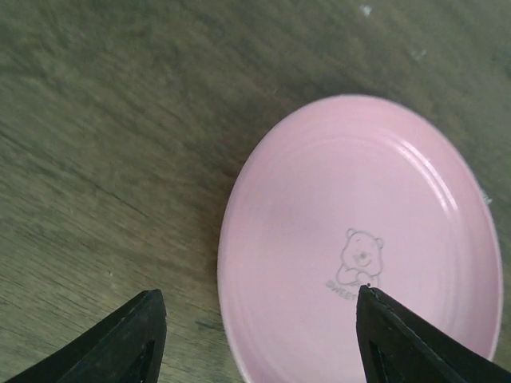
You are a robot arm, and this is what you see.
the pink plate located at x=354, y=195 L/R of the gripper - Right
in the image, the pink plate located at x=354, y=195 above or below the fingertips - Above
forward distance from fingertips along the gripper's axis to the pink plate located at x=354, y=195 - 112 mm
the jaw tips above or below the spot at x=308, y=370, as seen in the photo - Above
